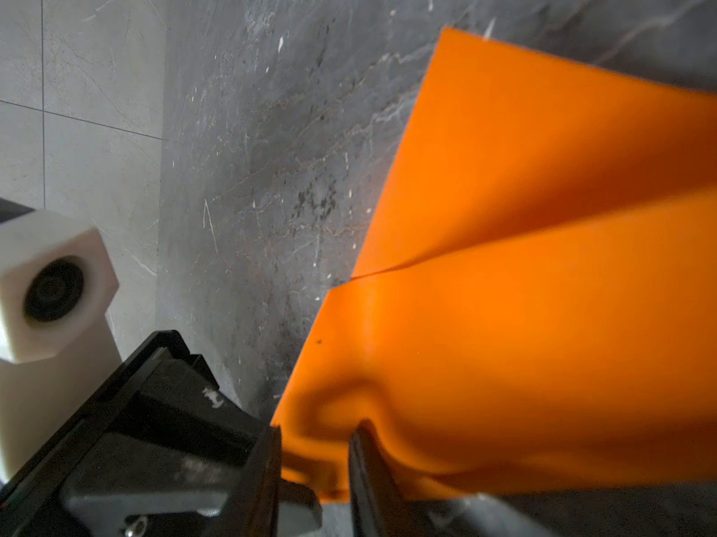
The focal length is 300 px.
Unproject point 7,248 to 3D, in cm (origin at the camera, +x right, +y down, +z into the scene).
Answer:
(-9.0, -0.5, 6.5)

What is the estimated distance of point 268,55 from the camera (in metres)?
0.161

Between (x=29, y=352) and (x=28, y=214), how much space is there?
0.124 ft

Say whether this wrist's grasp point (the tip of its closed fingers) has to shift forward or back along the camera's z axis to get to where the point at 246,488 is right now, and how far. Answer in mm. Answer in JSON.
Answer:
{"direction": "back", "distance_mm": 28}

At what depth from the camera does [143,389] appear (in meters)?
0.117

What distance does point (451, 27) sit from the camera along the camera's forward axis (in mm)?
79

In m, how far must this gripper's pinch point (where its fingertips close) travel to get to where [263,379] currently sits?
0.076

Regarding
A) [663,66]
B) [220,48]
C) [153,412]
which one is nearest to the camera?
[663,66]

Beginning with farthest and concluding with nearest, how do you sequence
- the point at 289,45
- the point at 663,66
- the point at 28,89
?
the point at 28,89, the point at 289,45, the point at 663,66

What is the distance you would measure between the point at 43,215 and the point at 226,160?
0.486 feet

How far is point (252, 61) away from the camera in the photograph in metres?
0.177

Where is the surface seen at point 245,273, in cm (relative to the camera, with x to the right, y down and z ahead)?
(-7.1, 0.3, 18.0)

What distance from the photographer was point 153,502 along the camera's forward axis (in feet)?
0.275

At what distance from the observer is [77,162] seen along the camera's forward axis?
0.480m

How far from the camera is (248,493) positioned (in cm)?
6.4

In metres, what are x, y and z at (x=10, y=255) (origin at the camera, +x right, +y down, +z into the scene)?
(-0.088, -0.003, 0.065)

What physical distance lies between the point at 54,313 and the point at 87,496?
2.10 inches

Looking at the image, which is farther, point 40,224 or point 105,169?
point 105,169

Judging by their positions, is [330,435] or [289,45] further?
[289,45]

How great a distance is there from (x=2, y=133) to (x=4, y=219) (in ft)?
2.033

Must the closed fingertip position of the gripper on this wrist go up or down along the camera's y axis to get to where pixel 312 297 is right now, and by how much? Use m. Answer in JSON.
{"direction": "up", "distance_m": 0.039}

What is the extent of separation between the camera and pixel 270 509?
0.238 ft

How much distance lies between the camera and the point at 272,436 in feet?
0.278

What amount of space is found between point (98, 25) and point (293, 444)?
0.727 metres

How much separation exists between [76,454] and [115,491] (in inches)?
0.89

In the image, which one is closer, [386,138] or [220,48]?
[386,138]

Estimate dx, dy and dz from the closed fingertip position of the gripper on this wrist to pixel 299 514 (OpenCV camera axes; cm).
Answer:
(-0.4, 2.2, 0.0)
